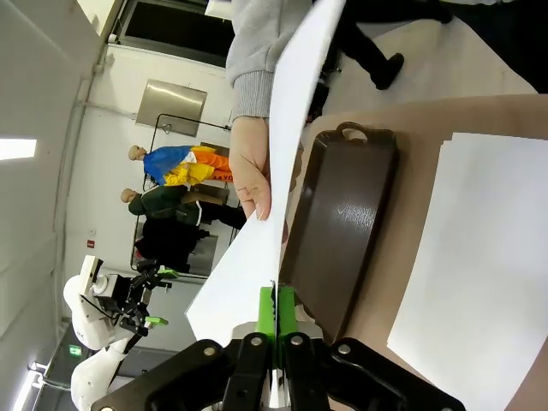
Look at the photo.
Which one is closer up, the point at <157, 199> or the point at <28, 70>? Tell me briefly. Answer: the point at <28, 70>
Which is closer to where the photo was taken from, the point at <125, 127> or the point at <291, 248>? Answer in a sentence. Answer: That's the point at <291, 248>.
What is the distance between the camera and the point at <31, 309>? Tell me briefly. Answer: Maybe 8.9 ft.
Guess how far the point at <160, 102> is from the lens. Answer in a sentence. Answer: I'd estimate 12.2 ft.
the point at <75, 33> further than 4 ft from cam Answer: yes
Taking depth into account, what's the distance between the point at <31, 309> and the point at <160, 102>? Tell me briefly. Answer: Straight line: 10.2 ft.
